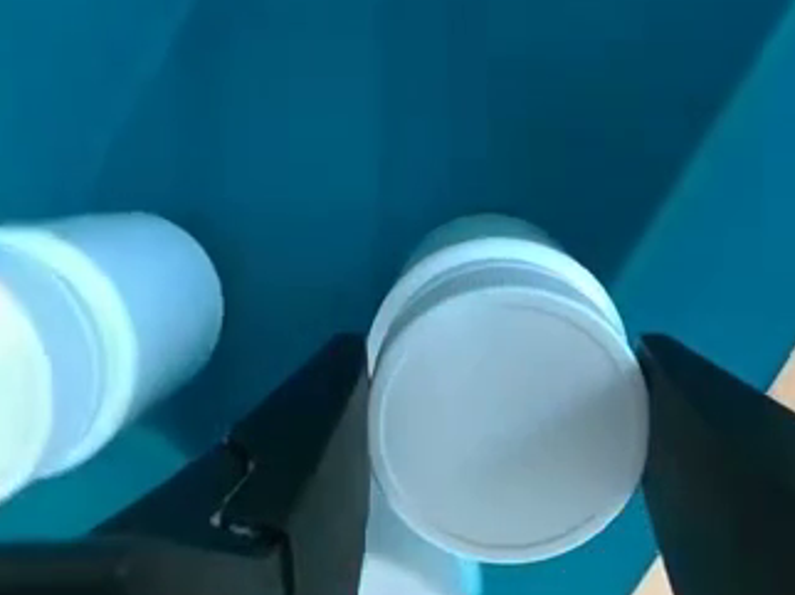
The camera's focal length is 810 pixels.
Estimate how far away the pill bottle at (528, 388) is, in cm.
9.3
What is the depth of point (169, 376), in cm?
14.4
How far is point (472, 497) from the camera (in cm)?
9.4
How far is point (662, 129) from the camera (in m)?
0.168
